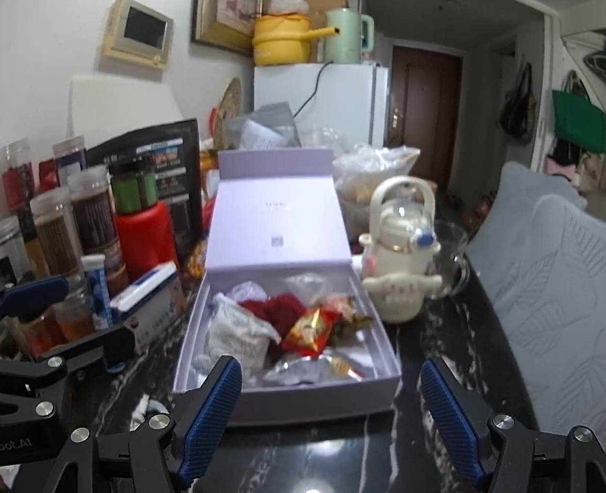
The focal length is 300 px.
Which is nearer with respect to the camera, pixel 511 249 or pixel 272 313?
pixel 272 313

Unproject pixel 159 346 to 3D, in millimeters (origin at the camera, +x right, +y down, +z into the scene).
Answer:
(-202, 132, 366)

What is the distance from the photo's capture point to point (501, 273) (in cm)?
71.1

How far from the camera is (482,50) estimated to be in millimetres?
2439

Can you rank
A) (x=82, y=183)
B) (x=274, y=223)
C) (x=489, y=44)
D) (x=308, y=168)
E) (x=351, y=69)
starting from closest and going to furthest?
(x=82, y=183) → (x=274, y=223) → (x=308, y=168) → (x=351, y=69) → (x=489, y=44)

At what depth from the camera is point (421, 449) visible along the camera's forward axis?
0.23 m

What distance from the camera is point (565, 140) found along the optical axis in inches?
48.10

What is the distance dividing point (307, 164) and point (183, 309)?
1.146 ft

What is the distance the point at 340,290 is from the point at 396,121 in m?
3.68

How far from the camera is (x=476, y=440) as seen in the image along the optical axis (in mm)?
60

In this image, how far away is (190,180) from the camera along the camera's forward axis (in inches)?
20.14

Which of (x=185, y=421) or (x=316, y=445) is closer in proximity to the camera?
(x=185, y=421)

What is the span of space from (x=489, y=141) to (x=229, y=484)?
3335 mm

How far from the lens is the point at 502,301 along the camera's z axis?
0.50 metres

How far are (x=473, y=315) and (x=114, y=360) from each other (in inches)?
18.66

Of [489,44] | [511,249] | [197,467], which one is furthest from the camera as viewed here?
[489,44]

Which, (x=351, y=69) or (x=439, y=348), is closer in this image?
(x=439, y=348)

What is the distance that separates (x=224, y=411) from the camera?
3.70 inches

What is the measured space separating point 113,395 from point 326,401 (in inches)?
10.31

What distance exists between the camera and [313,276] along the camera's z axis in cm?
40.0

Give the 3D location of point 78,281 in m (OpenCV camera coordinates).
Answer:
(-0.287, 0.034, 0.303)

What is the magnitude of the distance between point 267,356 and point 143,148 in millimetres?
409

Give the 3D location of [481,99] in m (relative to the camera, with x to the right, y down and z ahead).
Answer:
(1.910, -1.706, 2.630)
